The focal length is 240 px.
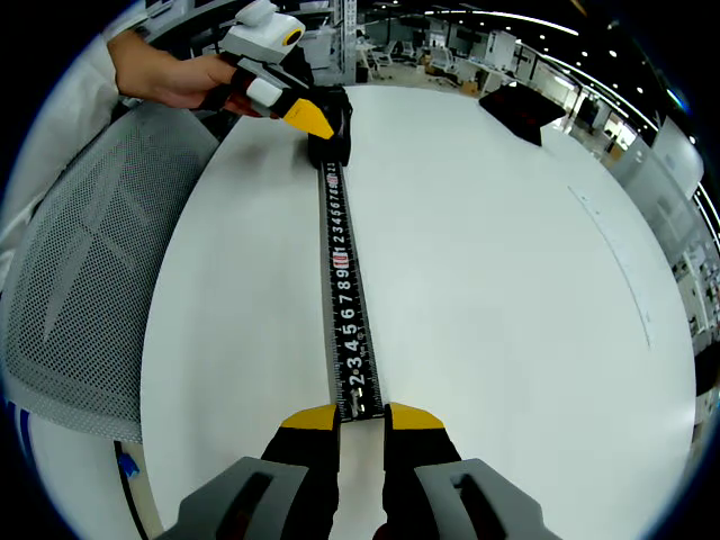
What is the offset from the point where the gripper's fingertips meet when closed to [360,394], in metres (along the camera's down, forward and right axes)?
(-0.006, -0.012, -0.005)

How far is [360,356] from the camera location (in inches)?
5.17

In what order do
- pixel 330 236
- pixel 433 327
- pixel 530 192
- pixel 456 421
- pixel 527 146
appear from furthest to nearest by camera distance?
1. pixel 527 146
2. pixel 530 192
3. pixel 330 236
4. pixel 433 327
5. pixel 456 421

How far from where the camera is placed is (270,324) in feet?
0.50

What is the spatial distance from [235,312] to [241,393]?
59mm

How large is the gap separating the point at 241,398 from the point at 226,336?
0.04 m

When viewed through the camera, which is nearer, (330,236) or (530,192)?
(330,236)

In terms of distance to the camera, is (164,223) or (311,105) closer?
(311,105)

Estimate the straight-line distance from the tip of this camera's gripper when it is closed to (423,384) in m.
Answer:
0.04

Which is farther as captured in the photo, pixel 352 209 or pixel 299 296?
pixel 352 209

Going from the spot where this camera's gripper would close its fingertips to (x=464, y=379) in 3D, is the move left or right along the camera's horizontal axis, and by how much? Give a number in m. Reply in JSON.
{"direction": "right", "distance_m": 0.062}

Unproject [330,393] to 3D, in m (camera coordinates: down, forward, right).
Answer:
(0.065, 0.133, -0.020)

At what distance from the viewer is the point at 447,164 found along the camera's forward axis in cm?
24.0

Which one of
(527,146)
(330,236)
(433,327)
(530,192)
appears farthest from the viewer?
(527,146)

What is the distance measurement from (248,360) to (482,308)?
0.17 metres

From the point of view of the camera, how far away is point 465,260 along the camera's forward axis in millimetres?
179

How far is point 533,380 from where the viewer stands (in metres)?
0.13

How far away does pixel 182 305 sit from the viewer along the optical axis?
156mm

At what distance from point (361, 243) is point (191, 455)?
21.1 centimetres

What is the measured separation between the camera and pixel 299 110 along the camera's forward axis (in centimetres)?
18.0

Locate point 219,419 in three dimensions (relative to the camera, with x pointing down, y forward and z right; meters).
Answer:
(0.089, 0.119, -0.095)

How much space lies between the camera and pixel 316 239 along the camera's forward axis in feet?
0.61

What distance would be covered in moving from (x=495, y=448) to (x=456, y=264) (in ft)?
0.46

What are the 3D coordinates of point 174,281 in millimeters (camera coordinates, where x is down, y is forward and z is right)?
(-3, 166, -169)

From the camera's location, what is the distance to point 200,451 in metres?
0.11

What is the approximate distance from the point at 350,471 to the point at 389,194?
22.4 cm

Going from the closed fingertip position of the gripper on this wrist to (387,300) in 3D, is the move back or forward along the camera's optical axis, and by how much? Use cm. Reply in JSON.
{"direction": "forward", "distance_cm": 3.7}
